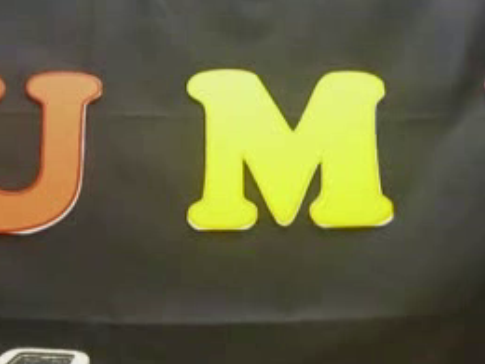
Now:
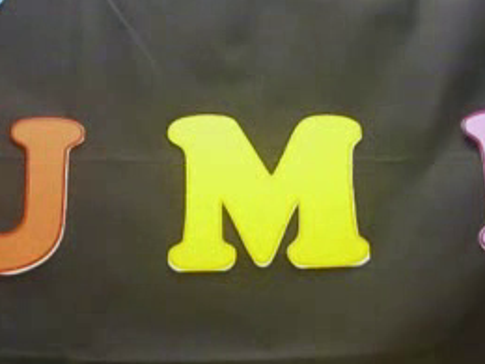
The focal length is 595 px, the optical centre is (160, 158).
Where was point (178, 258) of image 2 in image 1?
[197, 216]
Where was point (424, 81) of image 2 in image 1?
[447, 39]
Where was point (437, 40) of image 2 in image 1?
out of view
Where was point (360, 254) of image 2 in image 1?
[383, 214]
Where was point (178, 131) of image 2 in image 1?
[197, 86]
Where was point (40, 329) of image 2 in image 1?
[56, 290]
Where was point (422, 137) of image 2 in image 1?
[446, 95]
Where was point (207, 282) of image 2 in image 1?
[228, 241]
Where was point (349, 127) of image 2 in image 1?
[372, 84]
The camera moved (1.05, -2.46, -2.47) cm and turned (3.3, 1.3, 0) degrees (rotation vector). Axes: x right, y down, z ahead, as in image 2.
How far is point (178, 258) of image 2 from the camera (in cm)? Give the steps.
Match in image 1: (197, 216)
Lens distortion: too large to triangulate
Estimated depth ≈ 94.8 cm
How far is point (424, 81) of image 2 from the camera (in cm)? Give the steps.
Match in image 1: (447, 39)
Lens distortion: too large to triangulate
Estimated depth ≈ 100.6 cm
